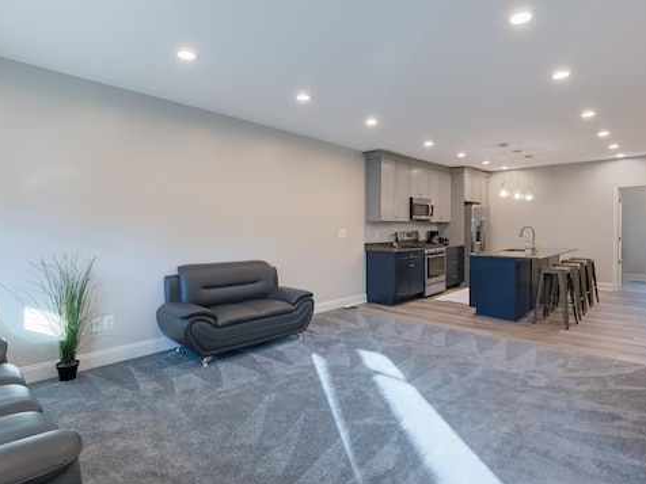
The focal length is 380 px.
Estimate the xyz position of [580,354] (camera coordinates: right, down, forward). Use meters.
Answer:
(2.67, 1.16, 3.86)

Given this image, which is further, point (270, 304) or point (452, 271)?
point (452, 271)

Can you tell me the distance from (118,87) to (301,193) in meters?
2.61

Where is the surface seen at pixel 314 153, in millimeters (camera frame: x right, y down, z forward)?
(-123, -1350, 5845)

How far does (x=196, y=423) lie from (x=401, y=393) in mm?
1542

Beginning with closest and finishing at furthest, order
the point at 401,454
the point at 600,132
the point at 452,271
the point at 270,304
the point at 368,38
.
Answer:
the point at 401,454 → the point at 368,38 → the point at 270,304 → the point at 600,132 → the point at 452,271

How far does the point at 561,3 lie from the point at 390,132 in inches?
125

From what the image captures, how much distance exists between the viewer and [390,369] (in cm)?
359

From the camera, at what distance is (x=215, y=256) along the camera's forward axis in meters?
4.71

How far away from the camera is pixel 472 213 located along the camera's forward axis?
8.13 meters

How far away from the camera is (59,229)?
11.8 ft

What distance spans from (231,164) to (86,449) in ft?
10.8

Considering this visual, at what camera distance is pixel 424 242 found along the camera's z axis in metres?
8.05

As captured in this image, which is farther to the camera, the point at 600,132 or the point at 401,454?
the point at 600,132

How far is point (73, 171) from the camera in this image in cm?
366

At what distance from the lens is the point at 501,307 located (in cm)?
535

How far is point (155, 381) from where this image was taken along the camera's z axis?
3436 millimetres

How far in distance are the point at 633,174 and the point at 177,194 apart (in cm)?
819

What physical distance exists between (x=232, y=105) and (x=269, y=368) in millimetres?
2846

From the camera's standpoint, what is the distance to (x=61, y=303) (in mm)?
3564

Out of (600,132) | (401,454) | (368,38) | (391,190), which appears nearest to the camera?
(401,454)

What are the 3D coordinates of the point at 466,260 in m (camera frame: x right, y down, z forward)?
(3.15, 0.41, 8.26)

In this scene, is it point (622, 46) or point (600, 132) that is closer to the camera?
point (622, 46)
